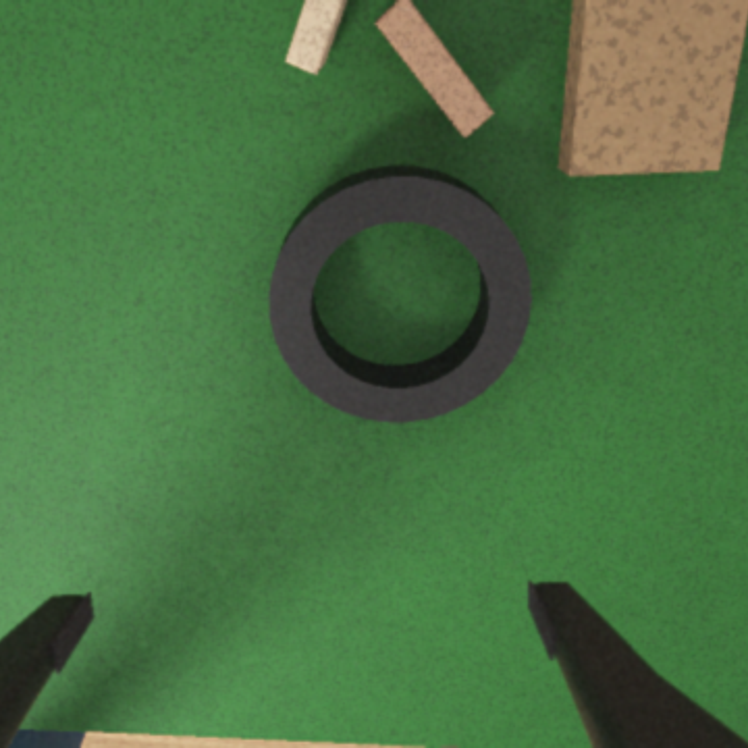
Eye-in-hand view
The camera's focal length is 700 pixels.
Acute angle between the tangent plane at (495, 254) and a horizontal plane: 0°
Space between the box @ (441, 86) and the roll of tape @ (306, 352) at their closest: 1.8 cm
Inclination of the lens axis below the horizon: 63°
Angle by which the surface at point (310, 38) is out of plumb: 90°
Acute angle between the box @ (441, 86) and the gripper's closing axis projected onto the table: 50°
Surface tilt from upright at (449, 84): 90°
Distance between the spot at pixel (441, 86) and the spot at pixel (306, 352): 12.1 cm
